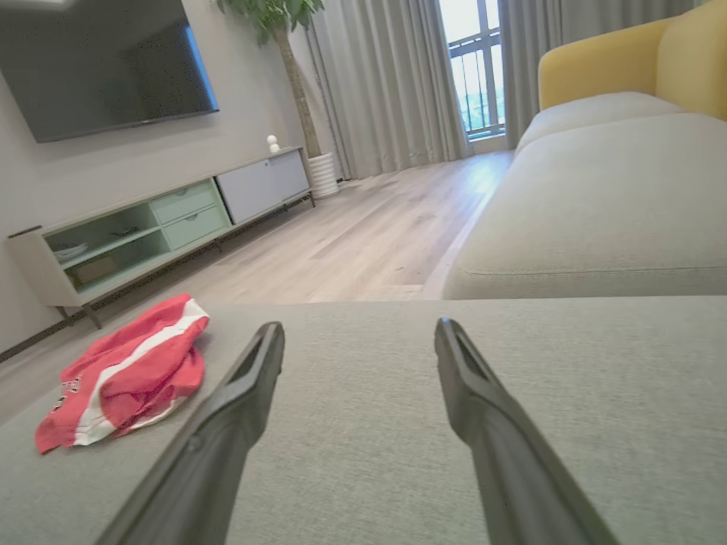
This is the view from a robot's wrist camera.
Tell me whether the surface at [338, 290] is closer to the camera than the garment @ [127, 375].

no

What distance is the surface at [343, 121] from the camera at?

390.5 cm

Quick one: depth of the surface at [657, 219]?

48.0 cm

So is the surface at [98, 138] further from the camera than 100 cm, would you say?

yes

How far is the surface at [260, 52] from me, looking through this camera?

319.6 cm

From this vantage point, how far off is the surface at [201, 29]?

269.2 cm

